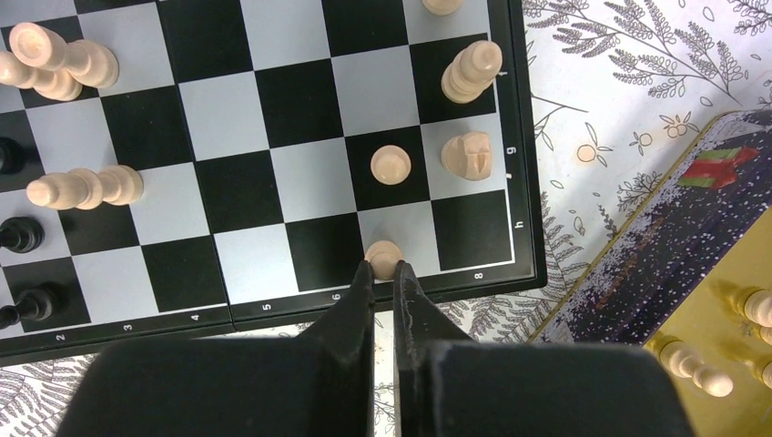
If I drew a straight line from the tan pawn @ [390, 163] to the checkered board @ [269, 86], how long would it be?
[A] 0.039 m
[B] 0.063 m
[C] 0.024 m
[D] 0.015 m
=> B
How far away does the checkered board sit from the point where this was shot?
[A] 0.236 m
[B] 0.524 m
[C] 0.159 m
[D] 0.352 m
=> C
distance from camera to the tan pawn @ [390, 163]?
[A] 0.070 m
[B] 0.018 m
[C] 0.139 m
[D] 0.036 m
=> C
